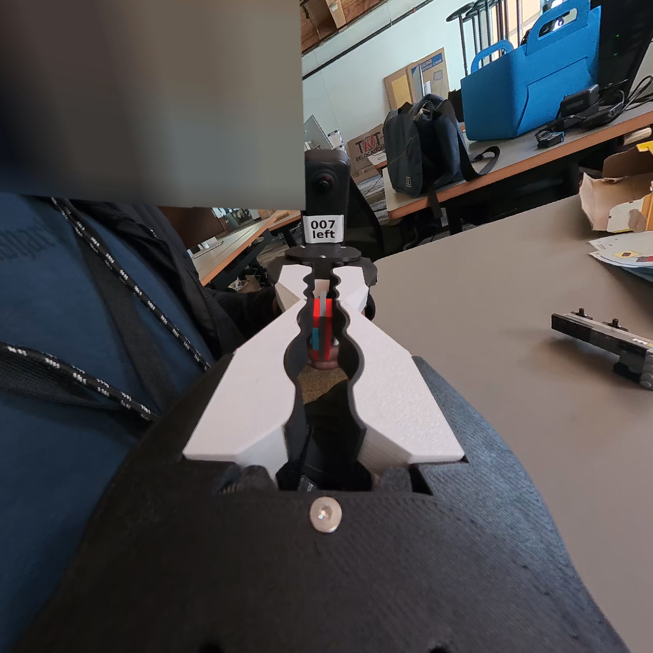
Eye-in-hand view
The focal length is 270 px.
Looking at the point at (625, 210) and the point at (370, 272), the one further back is the point at (625, 210).
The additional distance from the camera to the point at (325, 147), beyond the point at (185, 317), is 311.9 centimeters.
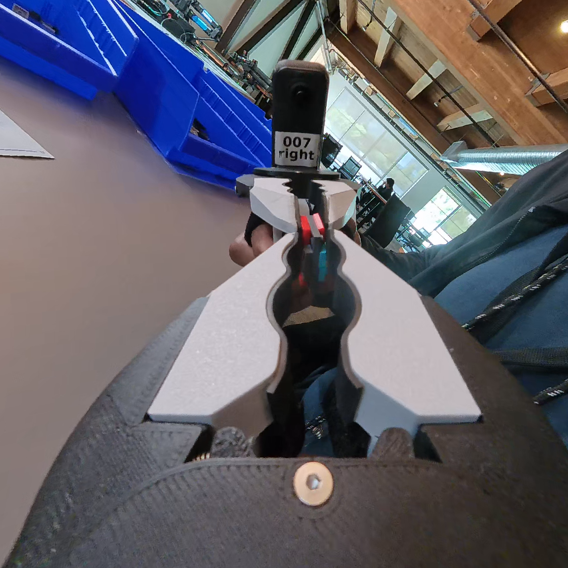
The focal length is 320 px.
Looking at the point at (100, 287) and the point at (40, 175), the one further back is the point at (40, 175).
